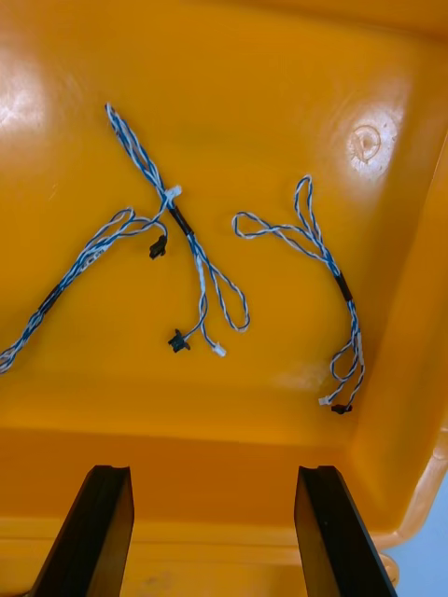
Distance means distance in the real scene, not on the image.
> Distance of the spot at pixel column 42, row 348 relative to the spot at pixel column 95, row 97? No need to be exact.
Approximately 0.15 m
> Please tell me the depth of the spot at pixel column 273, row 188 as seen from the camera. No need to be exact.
Approximately 0.21 m
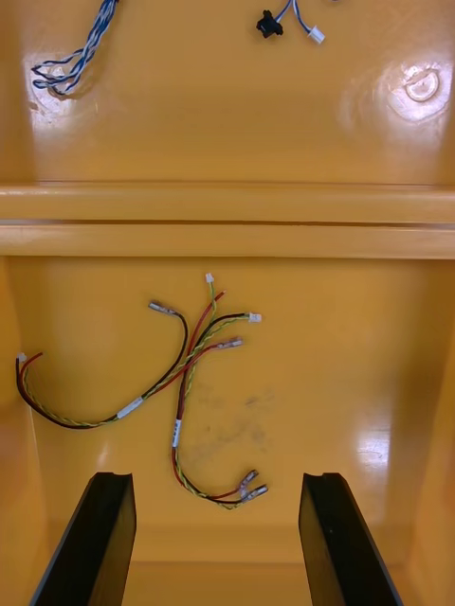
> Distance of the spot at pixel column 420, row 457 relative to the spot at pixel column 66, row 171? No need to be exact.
Approximately 0.33 m
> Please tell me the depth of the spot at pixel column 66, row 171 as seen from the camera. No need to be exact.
Approximately 0.23 m
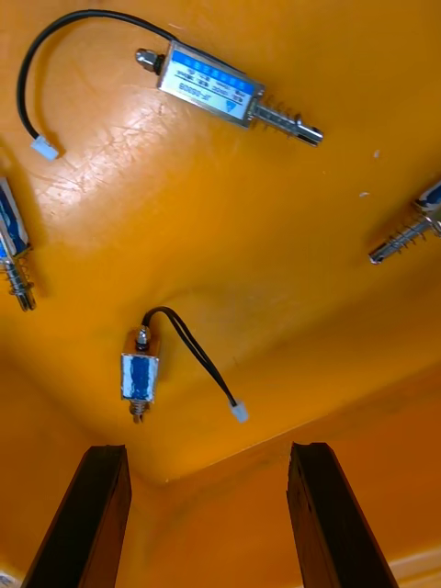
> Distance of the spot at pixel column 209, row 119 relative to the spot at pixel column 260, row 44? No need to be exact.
Approximately 0.03 m
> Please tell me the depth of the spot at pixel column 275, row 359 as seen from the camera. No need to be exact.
Approximately 0.17 m
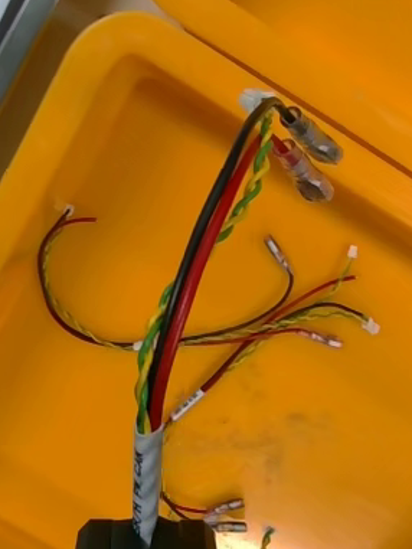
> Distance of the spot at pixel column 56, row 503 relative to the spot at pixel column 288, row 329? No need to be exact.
Approximately 0.17 m
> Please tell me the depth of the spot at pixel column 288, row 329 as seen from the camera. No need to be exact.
Approximately 0.30 m
